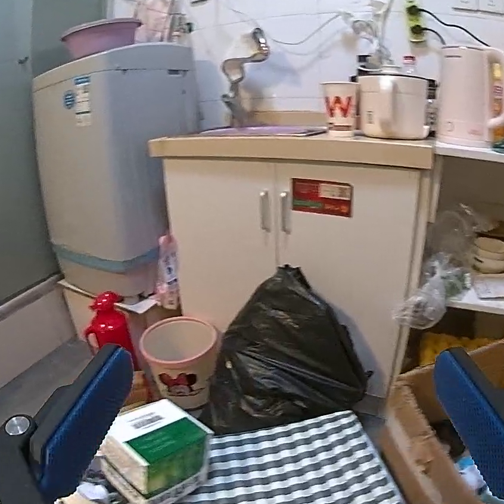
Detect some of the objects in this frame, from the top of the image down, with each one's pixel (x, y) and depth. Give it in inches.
1. purple plastic basin: [87, 39]; 38.4 in
2. white paper cup: [341, 99]; 30.3 in
3. gray washing machine: [96, 116]; 34.7 in
4. red thermos: [109, 324]; 38.8 in
5. white paper cup: [180, 353]; 42.6 in
6. black garbage bag: [286, 357]; 33.2 in
7. green and white box: [157, 447]; 11.2 in

